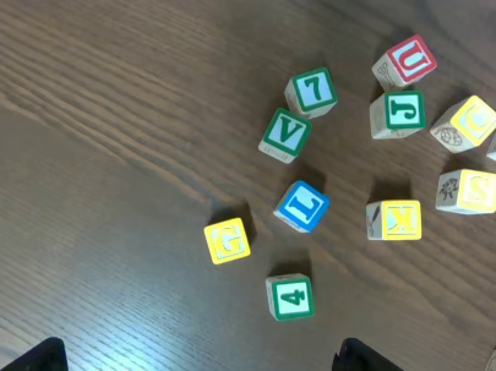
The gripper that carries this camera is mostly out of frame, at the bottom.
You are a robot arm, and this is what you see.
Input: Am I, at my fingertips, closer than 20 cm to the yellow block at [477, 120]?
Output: Nope.
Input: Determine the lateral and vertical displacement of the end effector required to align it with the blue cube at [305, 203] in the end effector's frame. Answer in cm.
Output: 8.3 cm to the right / 5.1 cm down.
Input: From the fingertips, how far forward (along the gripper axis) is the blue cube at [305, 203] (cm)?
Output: About 21.1 cm.
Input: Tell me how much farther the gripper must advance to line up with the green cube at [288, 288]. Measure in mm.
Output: About 180 mm.
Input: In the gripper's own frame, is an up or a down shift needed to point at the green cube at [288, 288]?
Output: Down.
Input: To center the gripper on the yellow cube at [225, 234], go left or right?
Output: Right.
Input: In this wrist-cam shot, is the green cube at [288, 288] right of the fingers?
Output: Yep.
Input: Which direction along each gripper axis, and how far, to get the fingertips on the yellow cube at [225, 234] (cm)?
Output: 2.2 cm to the right / 7.2 cm down / 20.1 cm forward.
